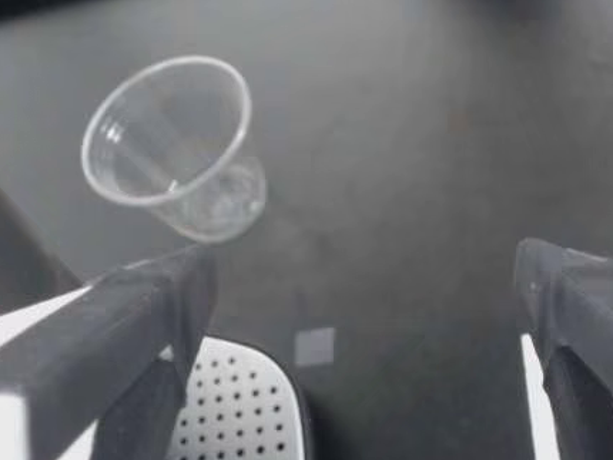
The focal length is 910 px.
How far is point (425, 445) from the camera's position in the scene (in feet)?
1.33

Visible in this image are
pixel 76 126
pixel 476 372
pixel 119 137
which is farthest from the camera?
pixel 76 126

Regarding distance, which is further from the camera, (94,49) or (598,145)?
(94,49)

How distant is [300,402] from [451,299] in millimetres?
90

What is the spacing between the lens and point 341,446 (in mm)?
418

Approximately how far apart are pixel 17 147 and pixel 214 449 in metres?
0.29

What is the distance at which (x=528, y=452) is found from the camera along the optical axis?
388mm

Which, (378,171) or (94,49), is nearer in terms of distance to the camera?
(378,171)

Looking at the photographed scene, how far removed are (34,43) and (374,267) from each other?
0.33m

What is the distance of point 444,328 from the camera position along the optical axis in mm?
431

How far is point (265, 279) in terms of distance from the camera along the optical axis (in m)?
0.48

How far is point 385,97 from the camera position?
51.7 cm

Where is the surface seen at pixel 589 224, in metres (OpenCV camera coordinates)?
(0.137, -0.003, 0.433)

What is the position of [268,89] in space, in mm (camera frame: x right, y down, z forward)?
(-23, -85, 551)

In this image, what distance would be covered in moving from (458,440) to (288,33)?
0.29 m

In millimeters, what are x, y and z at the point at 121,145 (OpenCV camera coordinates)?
(-97, -45, 488)

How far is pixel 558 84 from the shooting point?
48.2cm

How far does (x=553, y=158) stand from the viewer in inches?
18.07

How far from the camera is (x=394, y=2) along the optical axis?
55.3 centimetres

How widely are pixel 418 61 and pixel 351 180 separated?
0.09 meters

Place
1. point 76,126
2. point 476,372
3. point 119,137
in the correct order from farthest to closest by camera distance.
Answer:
point 76,126 → point 119,137 → point 476,372

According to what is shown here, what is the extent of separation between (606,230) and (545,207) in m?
0.03

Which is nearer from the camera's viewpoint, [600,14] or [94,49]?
[600,14]
